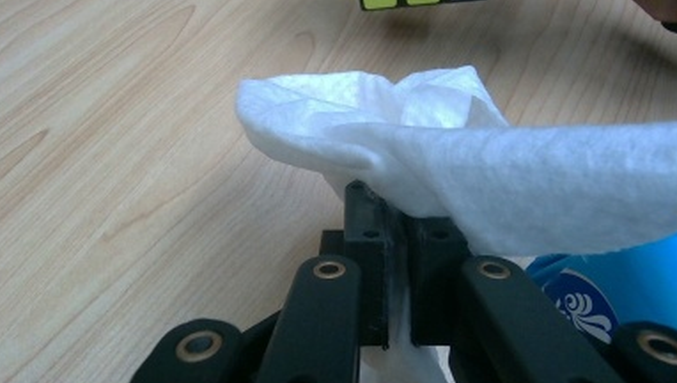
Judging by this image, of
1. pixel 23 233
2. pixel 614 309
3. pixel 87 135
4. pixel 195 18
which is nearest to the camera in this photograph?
pixel 614 309

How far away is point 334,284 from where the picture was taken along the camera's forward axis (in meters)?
0.068

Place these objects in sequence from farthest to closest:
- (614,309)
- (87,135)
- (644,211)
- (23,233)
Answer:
1. (87,135)
2. (23,233)
3. (614,309)
4. (644,211)

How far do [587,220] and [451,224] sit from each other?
0.027 m

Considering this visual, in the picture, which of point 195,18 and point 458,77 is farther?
point 195,18

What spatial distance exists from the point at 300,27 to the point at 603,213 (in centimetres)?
18.1

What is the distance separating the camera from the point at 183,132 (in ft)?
0.570

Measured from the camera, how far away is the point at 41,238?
148 mm

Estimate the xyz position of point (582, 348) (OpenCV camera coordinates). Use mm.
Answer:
(33, 21, 51)

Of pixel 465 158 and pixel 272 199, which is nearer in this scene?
pixel 465 158

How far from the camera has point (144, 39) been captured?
200 millimetres

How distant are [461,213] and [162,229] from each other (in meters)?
0.117

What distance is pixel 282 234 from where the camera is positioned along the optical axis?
15.3 cm

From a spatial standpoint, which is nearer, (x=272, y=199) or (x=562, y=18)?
(x=272, y=199)

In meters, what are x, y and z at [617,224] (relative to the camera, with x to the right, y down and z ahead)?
(0.054, 0.006, 0.072)

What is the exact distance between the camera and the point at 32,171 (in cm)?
16.1

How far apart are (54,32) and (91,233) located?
0.118 metres

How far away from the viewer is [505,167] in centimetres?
7.6

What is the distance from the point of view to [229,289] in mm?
142

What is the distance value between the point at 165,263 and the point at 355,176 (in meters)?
0.089

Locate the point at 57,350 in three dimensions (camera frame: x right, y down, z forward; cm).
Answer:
(-9.3, 5.3, 13.0)

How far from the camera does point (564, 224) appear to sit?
77mm

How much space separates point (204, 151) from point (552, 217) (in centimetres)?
13.9
